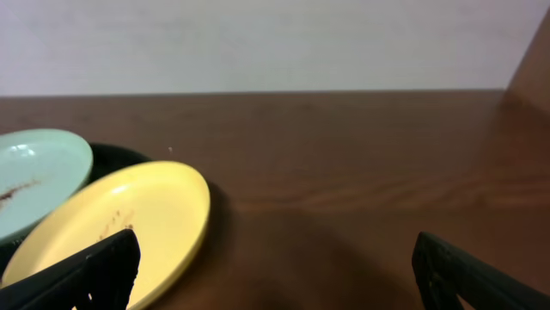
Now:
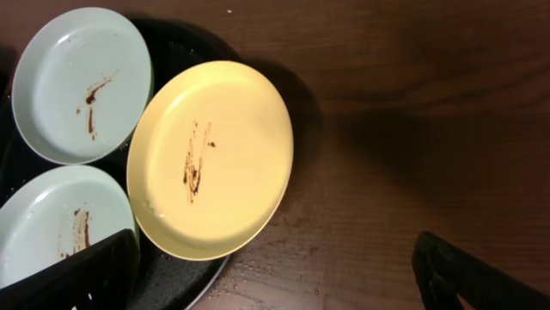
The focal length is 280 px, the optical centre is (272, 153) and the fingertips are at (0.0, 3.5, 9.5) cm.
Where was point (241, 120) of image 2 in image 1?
[165, 207]
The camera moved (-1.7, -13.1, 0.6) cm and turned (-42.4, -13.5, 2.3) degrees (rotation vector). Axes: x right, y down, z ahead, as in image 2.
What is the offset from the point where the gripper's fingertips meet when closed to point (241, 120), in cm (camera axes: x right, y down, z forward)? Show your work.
In image 1: (165, 207)
Lens distortion: small
Corrected for the turn = (165, 207) rotated by (42.4, 13.5, -2.3) degrees = (227, -12)
Disparity in y = -12 - 120 = -132 px
Pixels from centre = -12 - 153 = -165 px
Depth = (focal length * move down - pixels from centre * move ahead) / disparity = (280 * (-13.1) - (-165) * 0.6) / (-132) = (-3668 - (-99)) / (-132) = -3569 / (-132) = 27.0 cm
Right of the camera = (x - centre x) * depth / focal length = (241 - 272) * 27.0 / 280 = -3.0 cm
Down from the camera = (y - centre y) * depth / focal length = (120 - 153) * 27.0 / 280 = -3.2 cm
Offset = (right, down, depth) - fingertips = (-3.0, -3.2, 27.0) - (0.0, 3.5, 9.5) = (-3.0, -6.7, 17.5) cm
Would closing now pinch that exact spot? no
